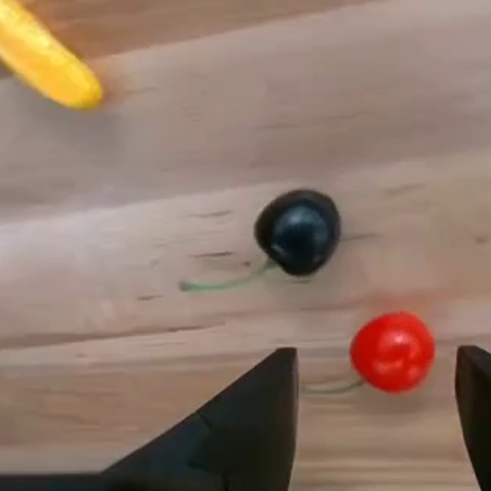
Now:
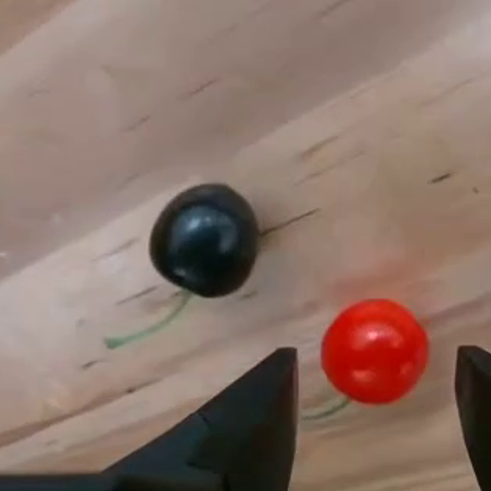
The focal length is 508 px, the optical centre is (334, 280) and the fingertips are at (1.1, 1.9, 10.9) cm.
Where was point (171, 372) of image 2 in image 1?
[216, 325]
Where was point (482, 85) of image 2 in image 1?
out of view
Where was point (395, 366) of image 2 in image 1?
[407, 367]
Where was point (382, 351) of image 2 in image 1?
[402, 352]
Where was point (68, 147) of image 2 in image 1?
[207, 125]
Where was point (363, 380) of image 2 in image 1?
[381, 371]
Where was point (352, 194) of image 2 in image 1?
[412, 231]
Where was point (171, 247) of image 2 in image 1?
[276, 229]
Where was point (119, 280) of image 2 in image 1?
[201, 239]
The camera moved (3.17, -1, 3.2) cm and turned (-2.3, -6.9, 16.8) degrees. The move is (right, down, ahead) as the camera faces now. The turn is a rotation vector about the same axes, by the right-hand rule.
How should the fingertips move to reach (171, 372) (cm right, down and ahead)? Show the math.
In image 1: (216, 325)
Lens distortion: small
Corrected for the turn = (216, 325) rotated by (2.3, 6.9, -16.8) degrees = (293, 327)
Disparity in x = 293 - 171 = 122 px
Pixels from centre = 293 - 334 = -41 px
Depth = (focal length * move right - pixels from centre * move ahead) / disparity = (508 * 3.17 - (-41) * 3.2) / 122 = (1610.36 - (-131.2)) / 122 = 1741.56 / 122 = 14.3 cm
Right of the camera = (x - centre x) * depth / focal length = (171 - 334) * 14.3 / 508 = -4.6 cm
Down from the camera = (y - centre y) * depth / focal length = (372 - 280) * 14.3 / 508 = 2.6 cm
From the fingertips = (right, down, depth) - fingertips = (-4.6, 2.6, 14.3) - (1.1, 1.9, 10.9) = (-5.7, 0.7, 3.4) cm
Between the fingers? no
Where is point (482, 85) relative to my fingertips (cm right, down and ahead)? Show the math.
In image 1: out of view, so can't triangulate
Depth: about 10.7 cm
Right of the camera = (x - centre x) * depth / focal length = (482 - 334) * 10.7 / 508 = 3.1 cm
Down from the camera = (y - centre y) * depth / focal length = (85 - 280) * 10.7 / 508 = -4.1 cm
From the fingertips = (right, down, depth) - fingertips = (3.1, -4.1, 10.7) - (1.1, 1.9, 10.9) = (2.0, -6.0, -0.2) cm
Between the fingers? no
